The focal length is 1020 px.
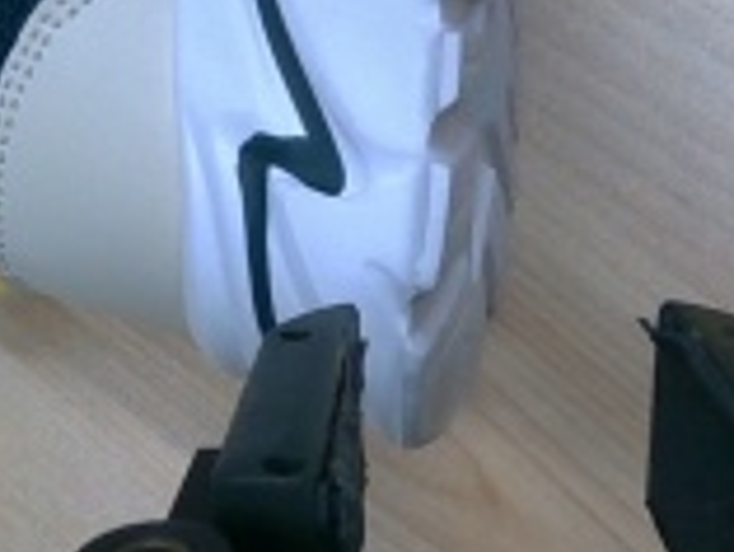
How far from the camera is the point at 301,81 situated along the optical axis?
0.389 feet

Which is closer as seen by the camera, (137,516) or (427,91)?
(427,91)

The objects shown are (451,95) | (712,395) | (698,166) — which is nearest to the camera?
(712,395)

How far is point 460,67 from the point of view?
11.2 centimetres

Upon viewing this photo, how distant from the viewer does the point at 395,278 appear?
0.117 m

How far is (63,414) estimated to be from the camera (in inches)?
7.75

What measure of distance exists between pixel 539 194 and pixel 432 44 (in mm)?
85

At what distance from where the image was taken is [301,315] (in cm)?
12.5

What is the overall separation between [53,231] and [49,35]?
27 millimetres

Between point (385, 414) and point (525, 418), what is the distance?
0.076m

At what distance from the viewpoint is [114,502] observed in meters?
0.194

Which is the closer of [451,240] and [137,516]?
[451,240]

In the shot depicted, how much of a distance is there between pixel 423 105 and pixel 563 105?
0.088 meters

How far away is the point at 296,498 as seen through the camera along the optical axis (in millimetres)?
72

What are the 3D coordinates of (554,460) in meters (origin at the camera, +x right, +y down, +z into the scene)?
(0.035, 0.034, 0.186)

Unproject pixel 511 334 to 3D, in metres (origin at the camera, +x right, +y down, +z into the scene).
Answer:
(0.027, 0.011, 0.189)

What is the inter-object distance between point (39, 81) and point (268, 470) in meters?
0.080

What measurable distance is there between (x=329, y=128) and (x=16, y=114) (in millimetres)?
46

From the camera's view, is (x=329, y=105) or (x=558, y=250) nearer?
(x=329, y=105)

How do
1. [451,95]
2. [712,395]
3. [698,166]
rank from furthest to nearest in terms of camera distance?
[698,166], [451,95], [712,395]

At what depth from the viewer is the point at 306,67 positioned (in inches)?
4.65

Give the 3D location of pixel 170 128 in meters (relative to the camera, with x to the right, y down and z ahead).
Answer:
(-0.024, -0.018, 0.129)

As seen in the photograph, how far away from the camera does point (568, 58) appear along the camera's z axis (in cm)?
19.4
